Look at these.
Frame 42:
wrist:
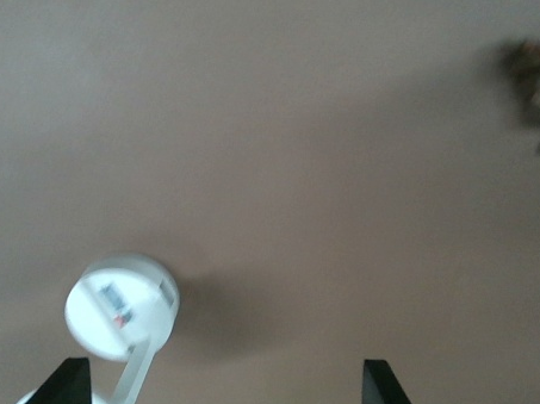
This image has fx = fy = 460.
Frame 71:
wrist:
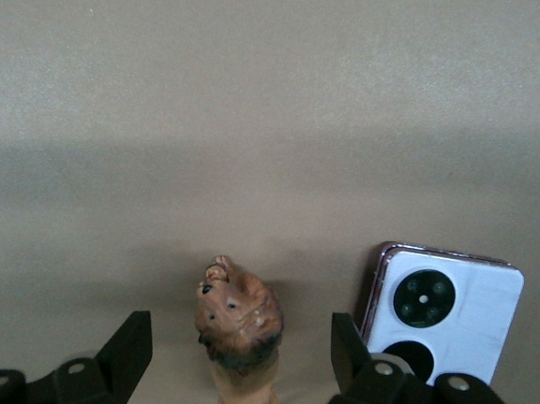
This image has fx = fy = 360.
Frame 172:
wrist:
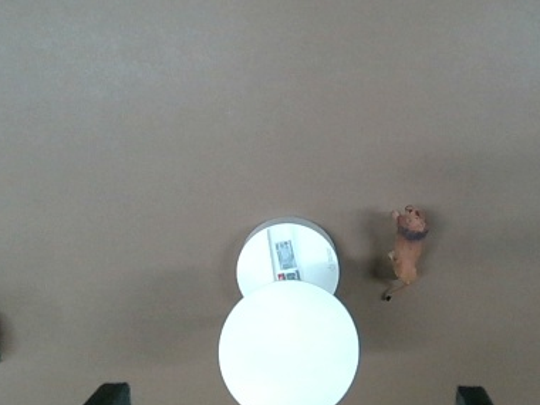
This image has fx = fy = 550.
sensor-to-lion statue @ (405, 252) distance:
61.0 cm
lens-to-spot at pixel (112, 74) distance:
63.6 cm
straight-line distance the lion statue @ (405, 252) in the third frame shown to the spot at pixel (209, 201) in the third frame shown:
23.5 cm
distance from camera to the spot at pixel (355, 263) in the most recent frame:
66.2 cm
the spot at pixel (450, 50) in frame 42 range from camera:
42.8 cm
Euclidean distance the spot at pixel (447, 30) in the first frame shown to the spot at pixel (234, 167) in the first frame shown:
23.5 cm
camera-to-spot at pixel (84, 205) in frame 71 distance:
18.3 cm
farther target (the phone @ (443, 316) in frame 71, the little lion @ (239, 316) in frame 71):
the phone
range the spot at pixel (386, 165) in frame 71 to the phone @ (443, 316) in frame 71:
8.3 cm
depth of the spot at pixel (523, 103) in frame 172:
61.7 cm
